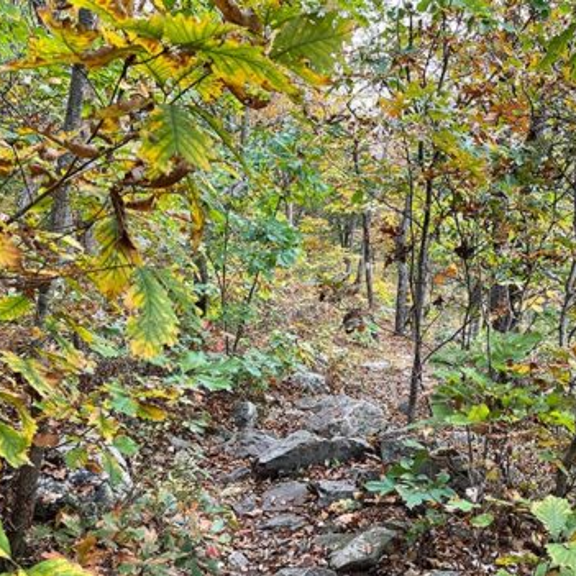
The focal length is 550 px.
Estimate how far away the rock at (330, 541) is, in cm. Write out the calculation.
Endpoints: (314, 544), (352, 536)
Real size ≈ 35.7 cm
Size in the image = sqrt((352 - 314)^2 + (544 - 536)^2) = 39 px
Depth = focal length * real size / size in the image = 550 * 35.7 / 39 = 503.5 cm
